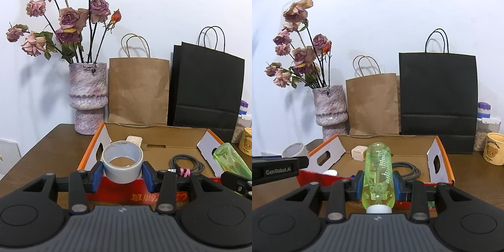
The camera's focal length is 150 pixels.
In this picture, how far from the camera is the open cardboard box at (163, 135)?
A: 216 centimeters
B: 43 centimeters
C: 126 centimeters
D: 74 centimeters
B
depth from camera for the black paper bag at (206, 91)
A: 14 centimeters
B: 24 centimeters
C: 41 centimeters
C
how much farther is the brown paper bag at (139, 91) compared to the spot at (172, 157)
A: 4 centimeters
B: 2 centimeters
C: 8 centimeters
C
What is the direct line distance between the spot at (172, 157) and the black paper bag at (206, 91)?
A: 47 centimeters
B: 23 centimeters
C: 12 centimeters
B
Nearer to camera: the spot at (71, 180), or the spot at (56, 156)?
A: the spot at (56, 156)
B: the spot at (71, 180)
B
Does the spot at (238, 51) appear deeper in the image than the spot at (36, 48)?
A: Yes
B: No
A
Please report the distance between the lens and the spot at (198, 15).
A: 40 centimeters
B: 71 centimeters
A
